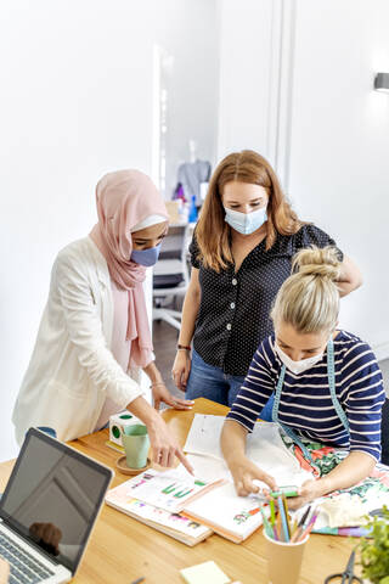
Q1. From the camera's point of view, which is nearer: the green mug or the pencil seen at [283, 520]? Tell me briefly.
A1. the pencil

Q2. How long would the green mug be if I held it up to a ruler? Answer in a sentence.
A2. My estimate is 0.11 m.

